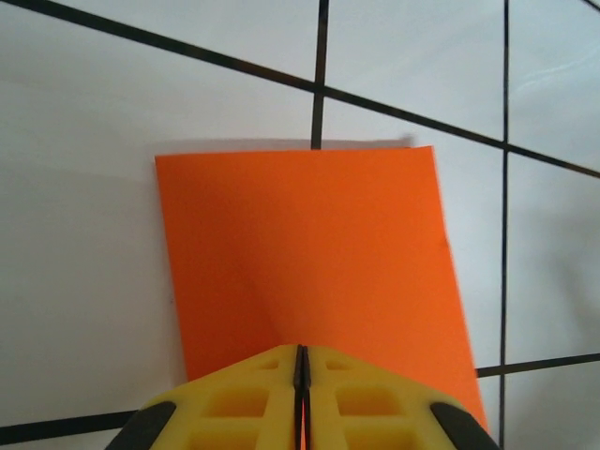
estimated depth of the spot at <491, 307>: 16.0 centimetres
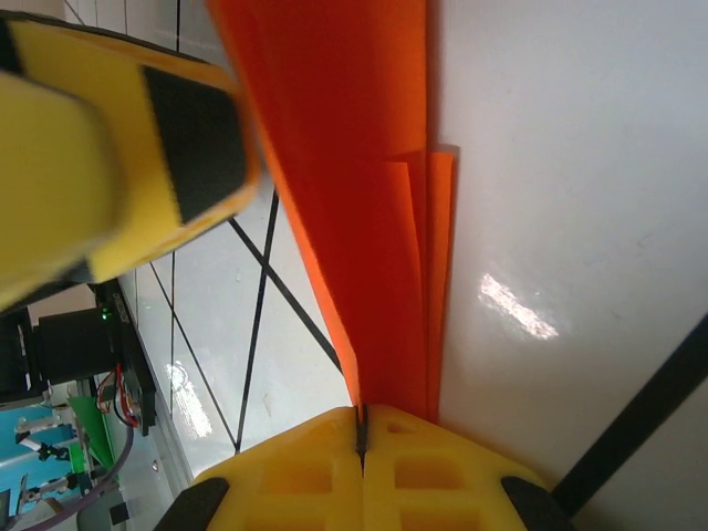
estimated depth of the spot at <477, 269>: 7.3 centimetres
